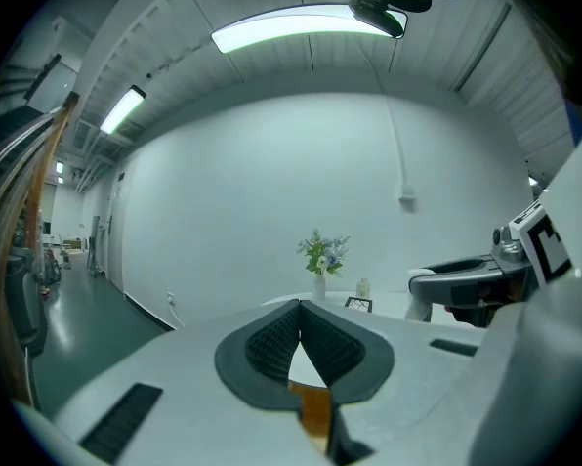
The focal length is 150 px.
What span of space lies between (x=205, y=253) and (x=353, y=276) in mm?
975

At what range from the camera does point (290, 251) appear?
840mm

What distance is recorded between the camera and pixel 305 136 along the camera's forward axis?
86.7 centimetres

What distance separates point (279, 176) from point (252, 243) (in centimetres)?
45.2

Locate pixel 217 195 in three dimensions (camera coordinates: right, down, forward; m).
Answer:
(-0.527, -0.262, 0.976)

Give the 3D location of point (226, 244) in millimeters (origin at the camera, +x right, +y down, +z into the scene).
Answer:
(-429, 79, 933)

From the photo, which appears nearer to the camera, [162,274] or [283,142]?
[283,142]

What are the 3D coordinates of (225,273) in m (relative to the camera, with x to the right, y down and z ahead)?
(-0.438, 0.267, 0.923)

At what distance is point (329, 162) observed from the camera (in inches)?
32.38

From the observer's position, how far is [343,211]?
2.598 feet

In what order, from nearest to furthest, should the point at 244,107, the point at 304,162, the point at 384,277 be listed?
the point at 384,277 < the point at 304,162 < the point at 244,107

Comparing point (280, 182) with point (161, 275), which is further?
point (161, 275)

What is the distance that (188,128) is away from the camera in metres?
1.144

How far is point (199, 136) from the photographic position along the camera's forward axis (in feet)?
3.568

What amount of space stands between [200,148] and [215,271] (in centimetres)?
104.1

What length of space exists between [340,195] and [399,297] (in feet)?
2.104

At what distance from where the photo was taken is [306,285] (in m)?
0.809

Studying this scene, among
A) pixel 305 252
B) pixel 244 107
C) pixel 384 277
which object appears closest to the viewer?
pixel 305 252

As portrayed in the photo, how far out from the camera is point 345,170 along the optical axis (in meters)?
0.801

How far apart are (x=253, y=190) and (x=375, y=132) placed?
0.901 m

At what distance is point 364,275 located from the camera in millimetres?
747

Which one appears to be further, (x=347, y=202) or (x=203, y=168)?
(x=203, y=168)

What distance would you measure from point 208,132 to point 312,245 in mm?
1355
